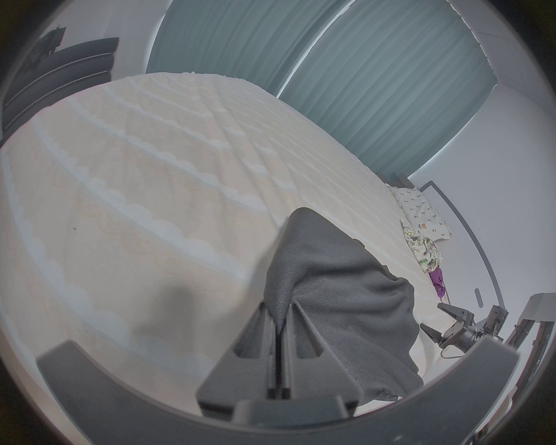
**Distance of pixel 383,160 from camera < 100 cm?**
no

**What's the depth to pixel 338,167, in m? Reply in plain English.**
Seen from the camera, pixel 338,167 lies at a depth of 0.509 m.

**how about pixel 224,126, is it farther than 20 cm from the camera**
yes

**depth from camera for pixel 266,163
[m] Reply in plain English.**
From where the picture was taken, pixel 266,163 is about 0.232 m away.

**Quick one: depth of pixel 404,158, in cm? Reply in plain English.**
In this image, the depth of pixel 404,158 is roughly 136.1 cm.

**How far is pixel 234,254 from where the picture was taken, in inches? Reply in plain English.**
Relative to the camera, pixel 234,254 sits at a depth of 4.8 in.

